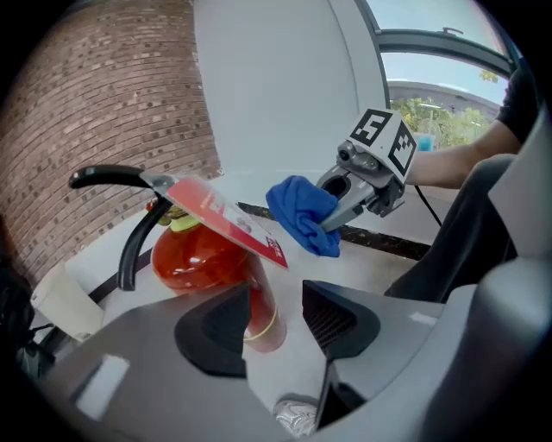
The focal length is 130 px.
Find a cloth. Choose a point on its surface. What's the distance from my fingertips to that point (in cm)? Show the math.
Where the fingertips would meet: pixel (283, 278), depth ≈ 11.0 cm
Cloth: pixel (297, 205), depth ≈ 15.5 cm
Ahead = object depth − fingertip depth = 15.5 − 11.0 = 4.5 cm
Right of the fingertips ≈ 2.0 cm
Down from the fingertips ≈ -7.0 cm
Total distance = √(ahead² + right² + down²) = √(4.5² + 2.0² + (-7.0)²) = 8.6 cm
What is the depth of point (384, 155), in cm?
10.5
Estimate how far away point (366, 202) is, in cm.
15.6
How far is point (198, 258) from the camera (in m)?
0.106
